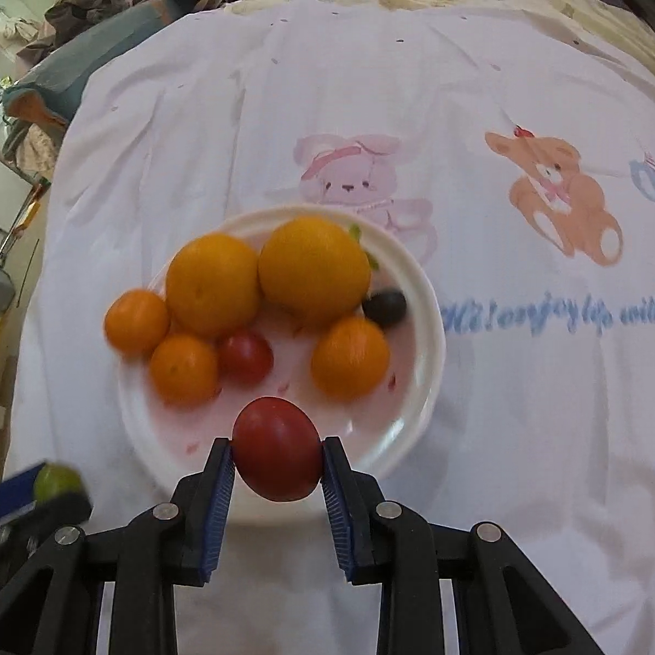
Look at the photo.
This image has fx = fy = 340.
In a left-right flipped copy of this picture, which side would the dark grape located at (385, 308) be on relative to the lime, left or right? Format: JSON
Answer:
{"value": "left"}
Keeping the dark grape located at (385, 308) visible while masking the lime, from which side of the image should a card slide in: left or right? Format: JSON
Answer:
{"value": "left"}
